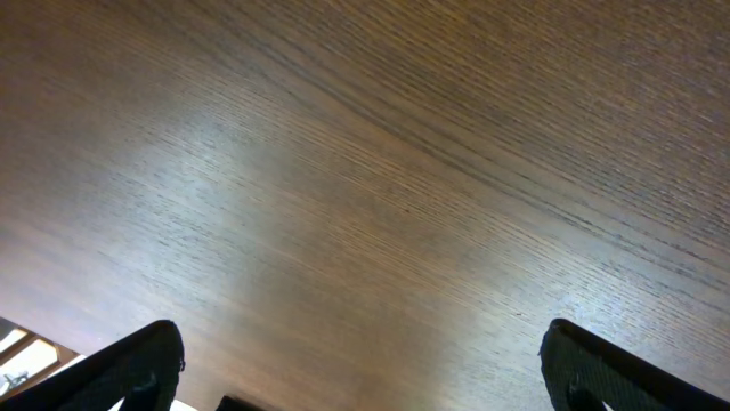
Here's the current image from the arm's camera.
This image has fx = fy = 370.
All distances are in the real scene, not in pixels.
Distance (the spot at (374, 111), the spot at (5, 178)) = 0.296 m
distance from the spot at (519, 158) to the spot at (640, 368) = 0.120 m
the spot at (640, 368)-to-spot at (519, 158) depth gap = 0.106 m
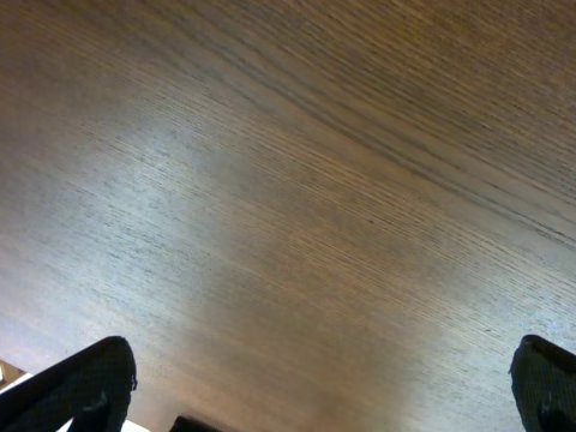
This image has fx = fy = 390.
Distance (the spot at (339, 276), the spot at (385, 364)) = 0.078 m
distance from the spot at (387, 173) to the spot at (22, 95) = 0.208 m
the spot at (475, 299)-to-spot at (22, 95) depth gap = 0.031 m
